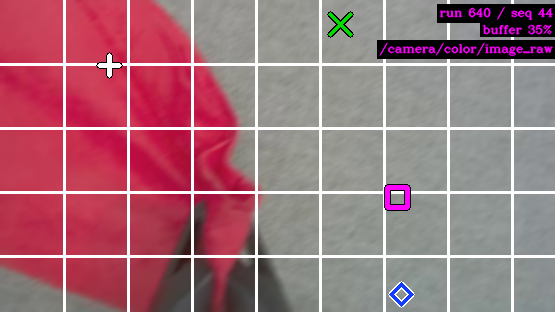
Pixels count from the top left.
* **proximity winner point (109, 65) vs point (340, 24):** point (109, 65)
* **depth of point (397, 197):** 15.7 cm
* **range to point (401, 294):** 15.4 cm
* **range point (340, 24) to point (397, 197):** 6.9 cm
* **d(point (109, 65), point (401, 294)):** 13.4 cm
